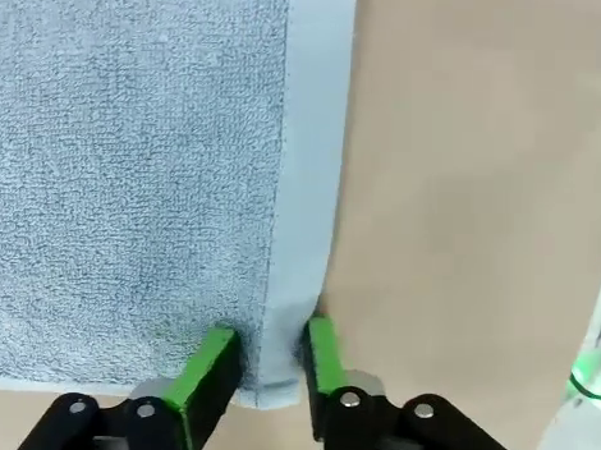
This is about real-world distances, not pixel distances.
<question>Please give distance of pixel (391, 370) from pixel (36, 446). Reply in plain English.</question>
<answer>The straight-line distance between pixel (391, 370) and pixel (36, 446) is 5.0 inches.</answer>
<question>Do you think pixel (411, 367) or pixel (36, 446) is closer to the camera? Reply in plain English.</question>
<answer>Between pixel (411, 367) and pixel (36, 446), the one closer to the camera is pixel (36, 446).</answer>
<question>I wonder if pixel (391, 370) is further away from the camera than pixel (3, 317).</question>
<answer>yes</answer>
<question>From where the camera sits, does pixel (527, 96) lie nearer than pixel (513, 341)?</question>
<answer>yes</answer>
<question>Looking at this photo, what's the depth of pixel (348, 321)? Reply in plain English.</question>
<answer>Pixel (348, 321) has a depth from the camera of 6.2 inches.</answer>
